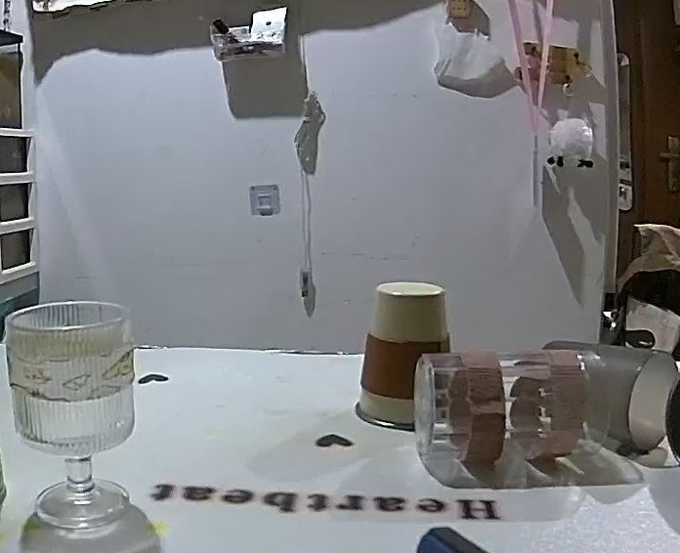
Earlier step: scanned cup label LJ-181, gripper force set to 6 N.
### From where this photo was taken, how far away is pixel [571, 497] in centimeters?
44.0

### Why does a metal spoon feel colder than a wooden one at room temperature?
Metal conducts heat away from your hand faster than wood does.

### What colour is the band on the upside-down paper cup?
The band is brown.

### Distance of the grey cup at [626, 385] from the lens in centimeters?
48.9

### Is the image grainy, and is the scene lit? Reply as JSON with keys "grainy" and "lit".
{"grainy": true, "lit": true}

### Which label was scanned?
LJ-181

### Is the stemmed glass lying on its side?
No, it's upright.

